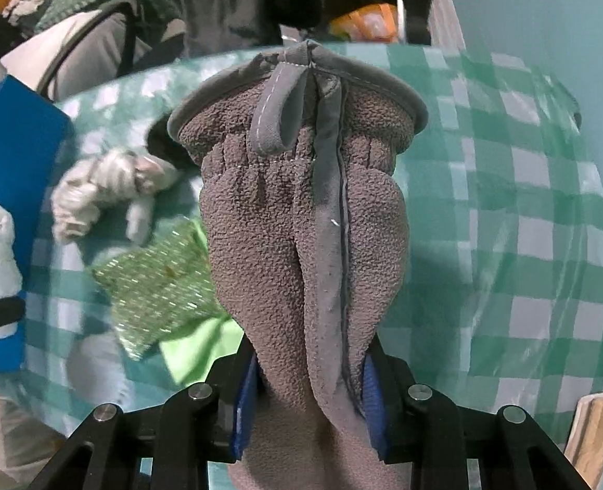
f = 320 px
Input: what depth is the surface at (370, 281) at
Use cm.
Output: ~9.1 cm.
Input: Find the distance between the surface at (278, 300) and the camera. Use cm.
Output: ~9.3 cm.
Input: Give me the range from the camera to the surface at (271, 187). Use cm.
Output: ~9.2 cm.
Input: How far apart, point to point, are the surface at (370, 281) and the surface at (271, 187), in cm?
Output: ~4.0 cm.
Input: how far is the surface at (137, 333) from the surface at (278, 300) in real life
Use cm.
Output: ~18.5 cm.
